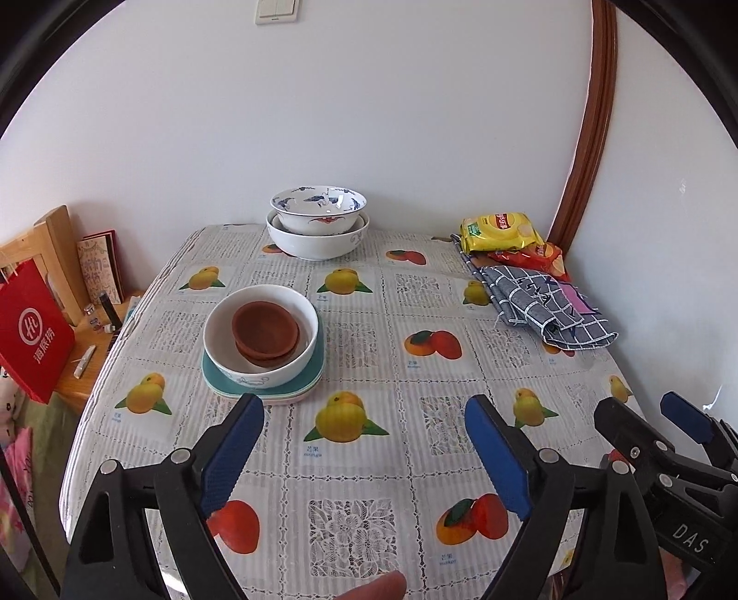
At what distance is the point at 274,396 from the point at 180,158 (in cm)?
60.3

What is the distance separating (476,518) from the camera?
0.219m

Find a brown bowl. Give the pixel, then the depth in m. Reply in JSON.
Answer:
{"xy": [266, 327], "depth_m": 0.298}

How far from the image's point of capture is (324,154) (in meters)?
0.534

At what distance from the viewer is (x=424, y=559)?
0.187 m

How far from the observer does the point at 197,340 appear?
342mm

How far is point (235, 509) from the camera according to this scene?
201 millimetres

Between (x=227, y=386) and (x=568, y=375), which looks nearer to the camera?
(x=227, y=386)

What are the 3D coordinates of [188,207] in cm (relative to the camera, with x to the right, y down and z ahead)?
(-42.8, -27.9, 55.4)

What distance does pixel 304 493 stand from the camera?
8.98 inches

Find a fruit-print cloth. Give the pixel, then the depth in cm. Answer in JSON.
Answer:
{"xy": [359, 370], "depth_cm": 34.7}

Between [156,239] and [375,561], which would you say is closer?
[375,561]

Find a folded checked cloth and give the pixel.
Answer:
(544, 303)

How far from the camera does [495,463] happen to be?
83 millimetres

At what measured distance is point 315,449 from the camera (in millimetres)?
263

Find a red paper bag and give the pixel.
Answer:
(32, 337)

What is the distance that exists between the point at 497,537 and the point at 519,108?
81.7cm

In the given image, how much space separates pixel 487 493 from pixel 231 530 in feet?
0.843

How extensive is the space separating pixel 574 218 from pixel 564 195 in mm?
74

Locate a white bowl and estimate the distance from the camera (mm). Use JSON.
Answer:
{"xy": [295, 365], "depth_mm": 260}

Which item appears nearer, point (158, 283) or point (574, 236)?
point (158, 283)

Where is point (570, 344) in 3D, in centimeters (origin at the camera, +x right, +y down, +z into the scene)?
(36.5, 4.0, 40.8)
